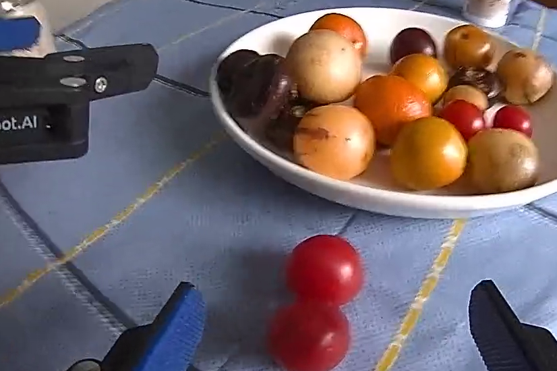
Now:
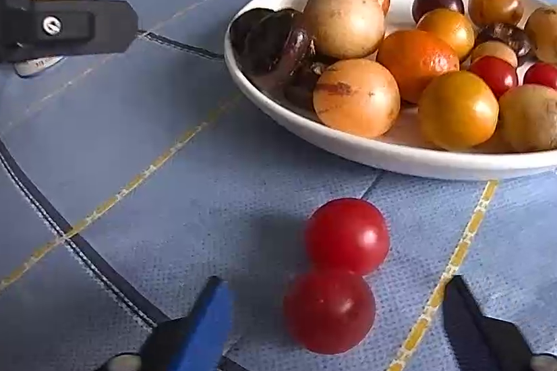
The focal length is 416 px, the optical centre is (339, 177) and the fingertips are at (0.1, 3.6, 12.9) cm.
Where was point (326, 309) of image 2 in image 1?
[305, 336]
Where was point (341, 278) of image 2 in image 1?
[319, 307]
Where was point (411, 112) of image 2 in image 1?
[385, 154]
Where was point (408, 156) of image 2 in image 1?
[381, 197]
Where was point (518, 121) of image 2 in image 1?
[484, 164]
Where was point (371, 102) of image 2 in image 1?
[347, 146]
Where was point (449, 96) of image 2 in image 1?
[420, 142]
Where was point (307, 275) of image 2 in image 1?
[287, 305]
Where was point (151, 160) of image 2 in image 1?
[139, 193]
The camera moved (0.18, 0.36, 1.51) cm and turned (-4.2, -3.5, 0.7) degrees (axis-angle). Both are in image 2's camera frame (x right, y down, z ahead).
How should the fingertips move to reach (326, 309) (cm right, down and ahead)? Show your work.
In image 1: (305, 336)
Lens distortion: small
Corrected for the turn = (305, 336) rotated by (4.2, 3.5, -0.7) degrees = (333, 302)
Disparity in x = 333 - 326 = 7 px, too small to triangulate
Estimated depth ≈ 12.3 cm
Right of the camera = (x - centre x) × depth / focal length = (326 - 339) × 12.3 / 416 = -0.4 cm
Down from the camera = (y - centre y) × depth / focal length = (309 - 177) × 12.3 / 416 = 3.9 cm
Offset = (right, down, depth) - fingertips = (-0.4, 3.9, 12.3) - (0.1, 3.6, 12.9) = (-0.5, 0.3, -0.6) cm
Is that point where the fingertips would close? yes
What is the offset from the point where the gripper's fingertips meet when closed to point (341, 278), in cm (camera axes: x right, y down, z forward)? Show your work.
In image 1: (319, 307)
Lens distortion: small
Corrected for the turn = (319, 307) rotated by (4.2, 3.5, -0.7) degrees = (346, 274)
Disparity in x = 346 - 341 = 5 px, too small to triangulate
Estimated depth ≈ 13.0 cm
Right of the camera = (x - centre x) × depth / focal length = (341 - 339) × 13.0 / 416 = 0.1 cm
Down from the camera = (y - centre y) × depth / focal length = (278 - 177) × 13.0 / 416 = 3.2 cm
Offset = (right, down, depth) - fingertips = (0.1, 3.2, 13.0) - (0.1, 3.6, 12.9) = (0.0, -0.4, 0.1) cm
Is that point where the fingertips would close? yes
